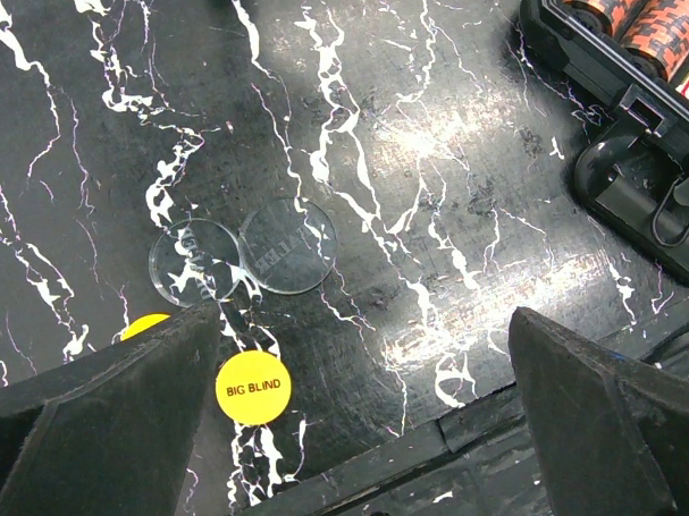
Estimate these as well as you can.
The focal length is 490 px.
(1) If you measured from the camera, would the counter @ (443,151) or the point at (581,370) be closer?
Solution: Looks like the point at (581,370).
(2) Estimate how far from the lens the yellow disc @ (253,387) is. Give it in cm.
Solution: About 31.9 cm.
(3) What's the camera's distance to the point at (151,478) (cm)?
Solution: Close to 10.7 cm.
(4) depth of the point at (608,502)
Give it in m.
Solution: About 0.086 m from the camera.
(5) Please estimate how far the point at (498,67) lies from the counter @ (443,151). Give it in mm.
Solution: approx 69 mm
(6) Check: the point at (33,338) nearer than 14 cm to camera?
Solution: Nope
